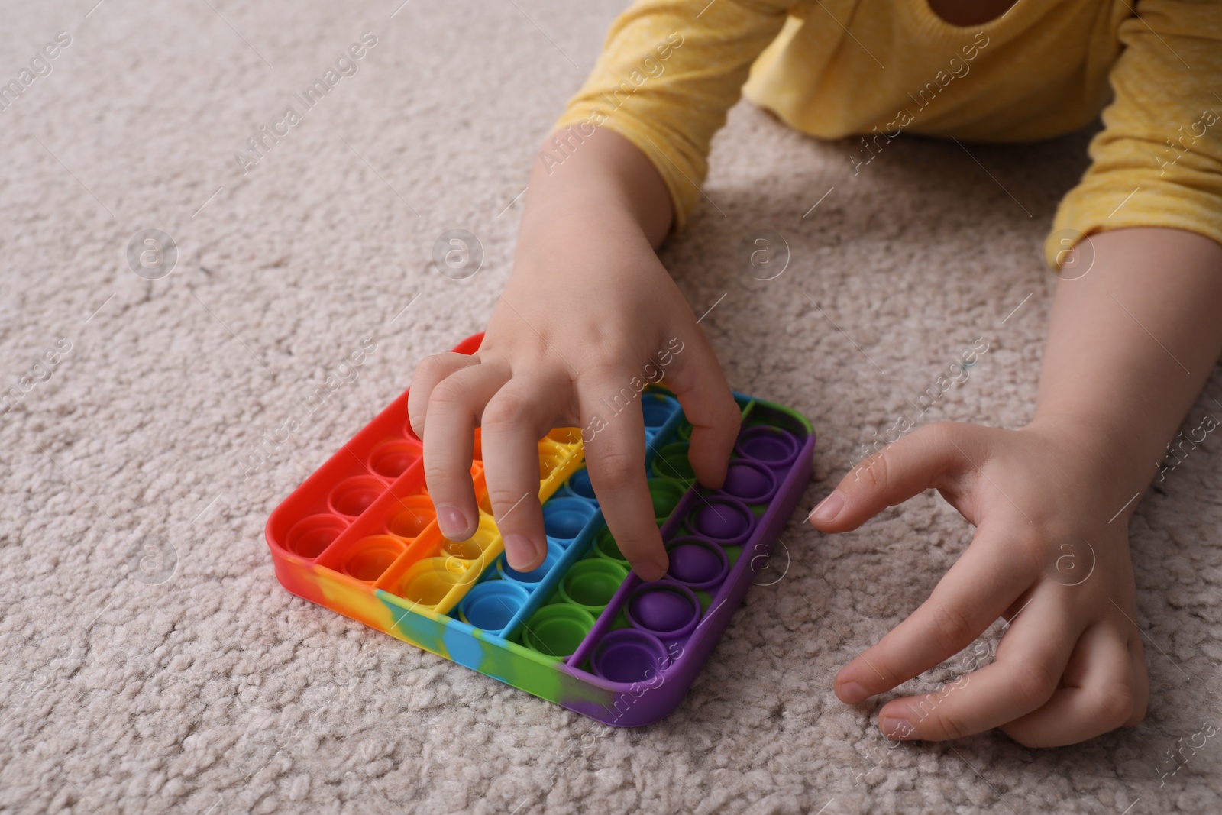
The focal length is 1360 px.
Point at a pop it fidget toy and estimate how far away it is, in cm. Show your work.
Position in the image: (578, 577)
Edge pixels: (278, 562), (765, 555)
Span in the image = √((765 − 278)² + (562 − 555)²) = 487 px
Physical span ≈ 13.5 cm
Depth = focal length × physical span / span in the image = 1360 × 13.5 / 487 = 37.7 cm
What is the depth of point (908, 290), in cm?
48.8
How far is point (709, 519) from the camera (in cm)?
39.5
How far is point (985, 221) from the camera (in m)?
0.523
